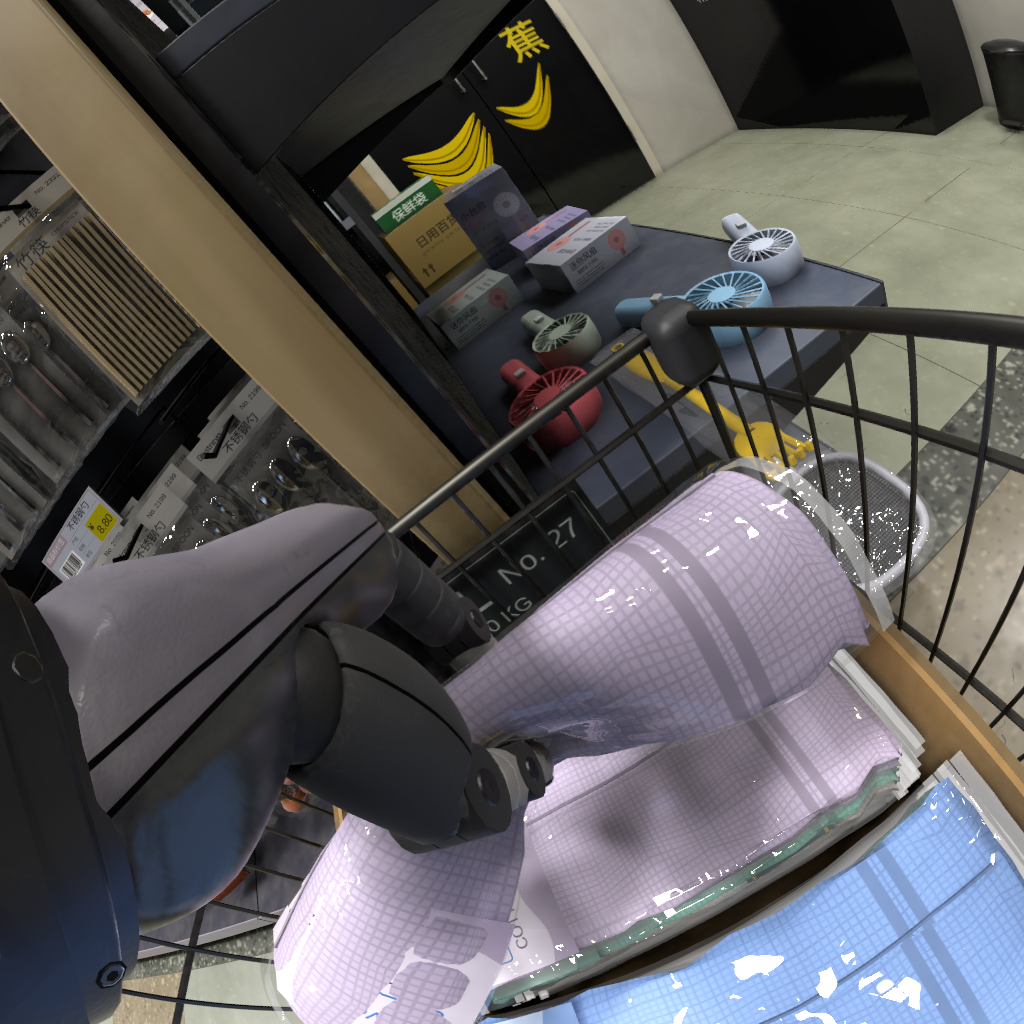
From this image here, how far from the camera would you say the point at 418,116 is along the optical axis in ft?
6.664

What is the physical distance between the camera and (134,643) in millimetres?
46

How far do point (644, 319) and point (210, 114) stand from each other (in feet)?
0.838

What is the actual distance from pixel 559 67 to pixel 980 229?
7.007 ft

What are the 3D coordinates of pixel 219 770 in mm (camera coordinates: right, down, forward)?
(-31, 28, 46)

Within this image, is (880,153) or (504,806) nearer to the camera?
(504,806)

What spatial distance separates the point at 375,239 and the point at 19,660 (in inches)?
91.94

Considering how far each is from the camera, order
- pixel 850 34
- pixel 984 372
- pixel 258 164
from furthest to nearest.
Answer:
pixel 850 34, pixel 984 372, pixel 258 164

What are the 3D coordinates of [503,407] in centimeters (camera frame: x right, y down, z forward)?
(-0.9, -11.7, 58.5)

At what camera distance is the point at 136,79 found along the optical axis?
152 mm

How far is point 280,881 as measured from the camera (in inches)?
30.97

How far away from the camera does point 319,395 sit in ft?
0.824

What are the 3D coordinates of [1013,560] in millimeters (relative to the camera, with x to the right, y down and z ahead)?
(764, 74, 551)

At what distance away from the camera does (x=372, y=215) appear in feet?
6.363

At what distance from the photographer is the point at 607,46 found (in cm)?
202.0

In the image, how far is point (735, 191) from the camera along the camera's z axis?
6.078ft

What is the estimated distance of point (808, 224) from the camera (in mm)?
1400

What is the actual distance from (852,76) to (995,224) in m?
1.259

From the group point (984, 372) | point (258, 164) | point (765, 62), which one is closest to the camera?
point (258, 164)

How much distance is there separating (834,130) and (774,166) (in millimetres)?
520

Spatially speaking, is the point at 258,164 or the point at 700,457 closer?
the point at 258,164

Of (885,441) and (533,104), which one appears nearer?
(885,441)

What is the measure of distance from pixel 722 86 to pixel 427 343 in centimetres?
285.9
